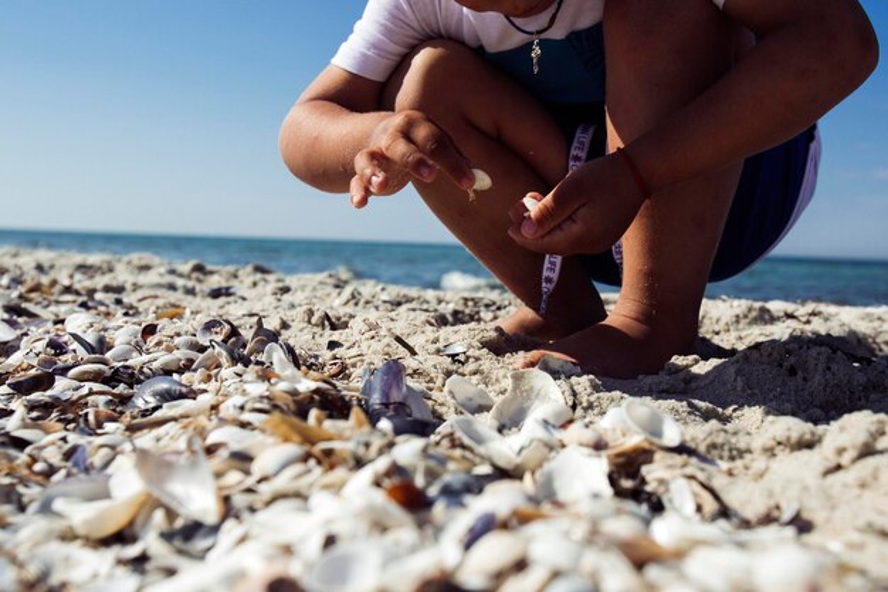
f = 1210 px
* **depth of the red bracelet @ column 634, row 172:** 1066 mm
* **est. length of the red bracelet @ column 634, row 172:** 50 mm
